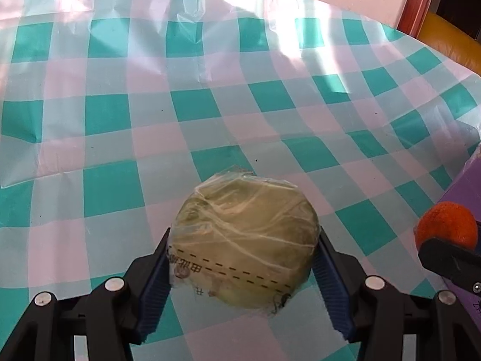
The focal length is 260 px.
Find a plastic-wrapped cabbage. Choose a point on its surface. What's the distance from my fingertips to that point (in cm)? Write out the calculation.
Where the fingertips would meet: pixel (245, 235), depth: about 13.1 cm
Plastic-wrapped cabbage: pixel (243, 238), depth: about 9.3 cm
Forward = object depth - fingertip depth = 9.3 - 13.1 = -3.8 cm
Right of the fingertips: about -0.1 cm
Down from the fingertips: about -0.9 cm
Total distance = sqrt(forward^2 + right^2 + down^2) = sqrt((-3.8)^2 + (-0.1)^2 + (-0.9)^2) = 3.9 cm
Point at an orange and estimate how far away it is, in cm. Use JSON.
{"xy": [448, 221], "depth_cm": 9.9}
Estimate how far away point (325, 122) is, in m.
0.36
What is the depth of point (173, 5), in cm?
30.5
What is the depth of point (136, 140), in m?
0.27
